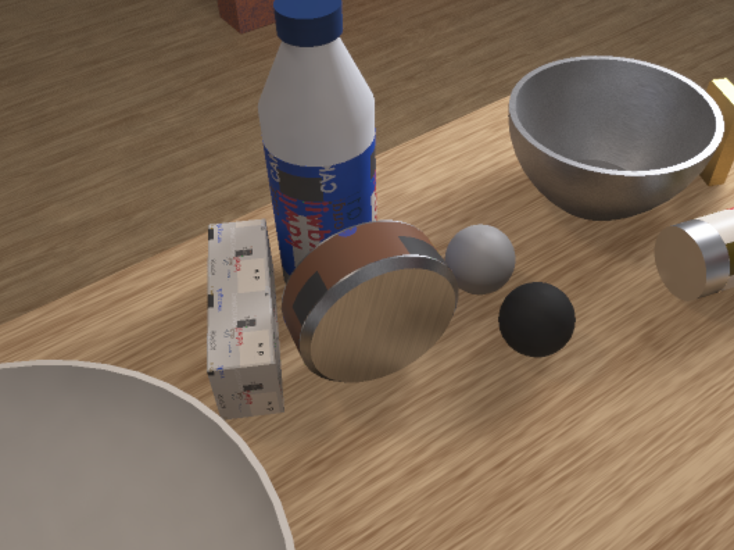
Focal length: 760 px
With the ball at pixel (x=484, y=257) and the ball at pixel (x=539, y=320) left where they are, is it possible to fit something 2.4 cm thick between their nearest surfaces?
No
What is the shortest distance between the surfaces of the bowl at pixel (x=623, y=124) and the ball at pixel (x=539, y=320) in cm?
Approximately 6.5 cm
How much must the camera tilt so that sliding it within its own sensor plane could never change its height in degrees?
Approximately 44 degrees
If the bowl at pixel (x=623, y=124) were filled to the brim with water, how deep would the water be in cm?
Approximately 5.8 cm
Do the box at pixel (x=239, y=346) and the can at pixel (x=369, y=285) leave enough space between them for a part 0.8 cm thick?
No
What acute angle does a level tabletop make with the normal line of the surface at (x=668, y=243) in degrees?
Approximately 0 degrees
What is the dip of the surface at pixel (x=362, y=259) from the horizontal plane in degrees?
Approximately 9 degrees
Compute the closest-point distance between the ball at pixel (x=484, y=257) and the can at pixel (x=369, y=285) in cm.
Approximately 2.0 cm
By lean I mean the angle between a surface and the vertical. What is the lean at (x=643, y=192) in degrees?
Approximately 12 degrees
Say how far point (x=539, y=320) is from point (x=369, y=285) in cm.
Approximately 9.5 cm
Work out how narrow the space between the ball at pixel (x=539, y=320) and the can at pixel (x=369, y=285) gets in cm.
Approximately 2.6 cm
